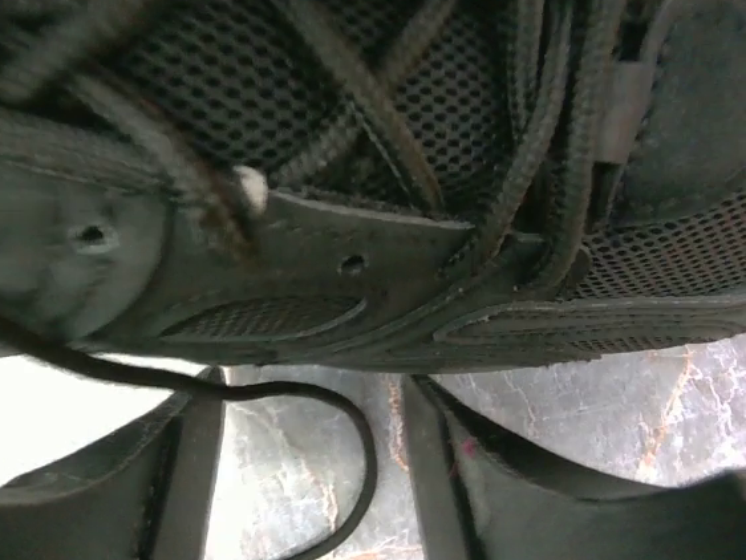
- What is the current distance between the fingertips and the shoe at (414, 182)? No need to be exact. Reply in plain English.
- From the end effector fingertips to the shoe at (414, 182) it is 10 centimeters.
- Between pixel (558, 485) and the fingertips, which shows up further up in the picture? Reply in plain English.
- The fingertips are further up in the picture.
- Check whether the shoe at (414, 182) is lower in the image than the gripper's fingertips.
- No.
